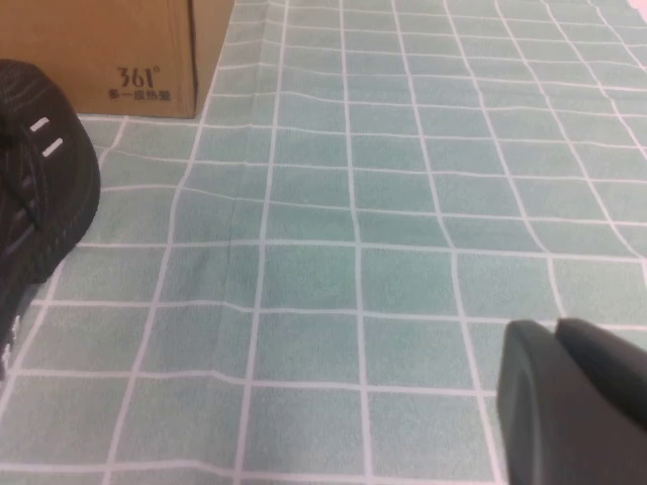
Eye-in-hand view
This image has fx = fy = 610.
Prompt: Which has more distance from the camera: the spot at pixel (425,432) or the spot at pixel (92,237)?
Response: The spot at pixel (92,237).

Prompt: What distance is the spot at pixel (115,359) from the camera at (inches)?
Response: 9.9 in.

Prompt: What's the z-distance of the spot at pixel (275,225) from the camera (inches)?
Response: 12.2 in.

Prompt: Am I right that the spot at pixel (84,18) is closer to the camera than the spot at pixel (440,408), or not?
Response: No.

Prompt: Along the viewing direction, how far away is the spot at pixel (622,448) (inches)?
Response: 3.0 in.

